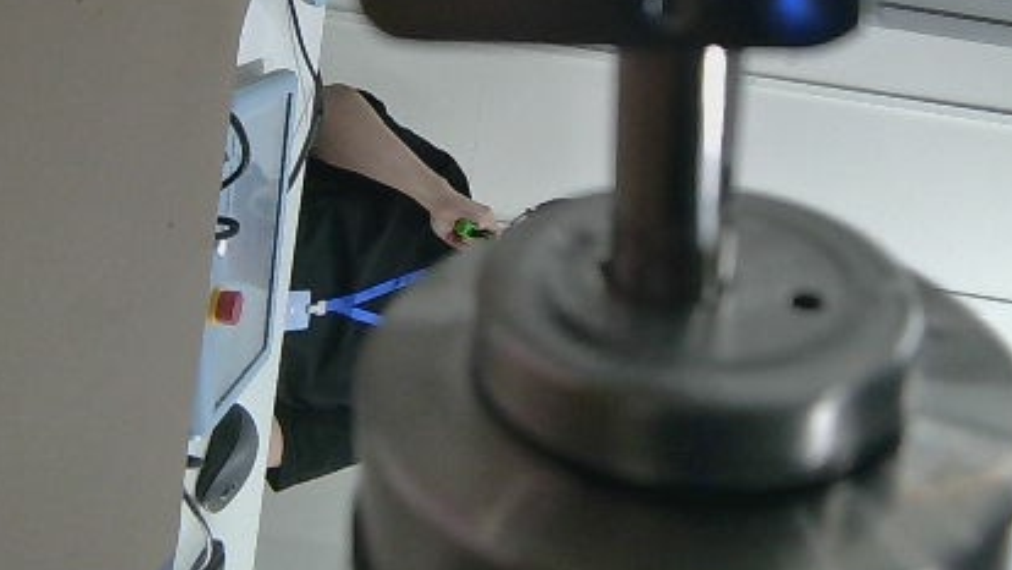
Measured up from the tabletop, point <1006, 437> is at 25 cm.
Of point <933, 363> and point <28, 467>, point <933, 363> is higher.
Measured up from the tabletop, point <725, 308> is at 21 cm.
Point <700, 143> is 21 cm above the tabletop.
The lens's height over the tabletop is 19 cm.
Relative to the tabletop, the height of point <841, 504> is 23 cm.
